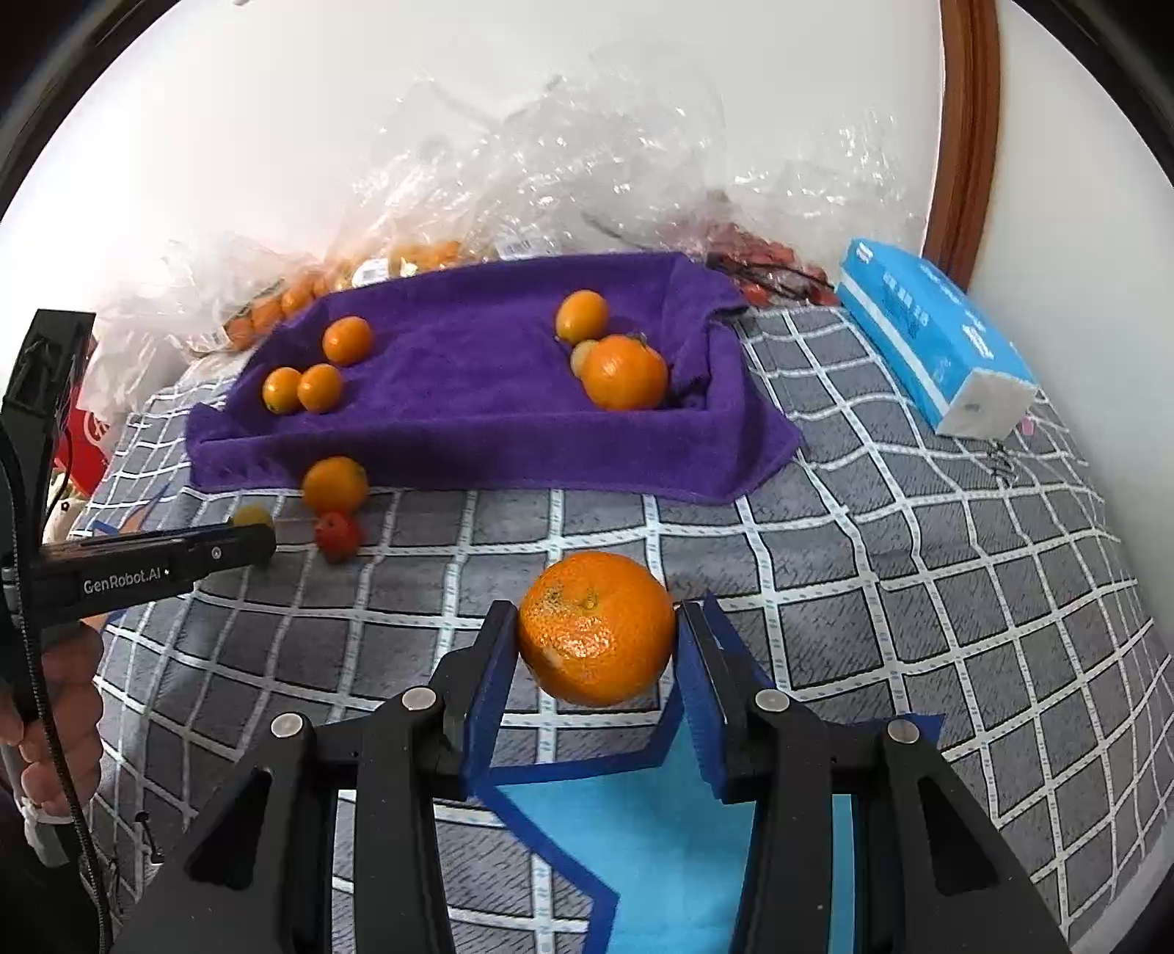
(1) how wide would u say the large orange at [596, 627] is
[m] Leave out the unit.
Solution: 0.039
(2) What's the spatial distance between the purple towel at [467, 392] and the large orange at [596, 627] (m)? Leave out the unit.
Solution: 0.203
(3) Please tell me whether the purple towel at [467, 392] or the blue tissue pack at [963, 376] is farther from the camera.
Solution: purple towel
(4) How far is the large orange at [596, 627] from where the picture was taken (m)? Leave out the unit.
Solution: 0.102
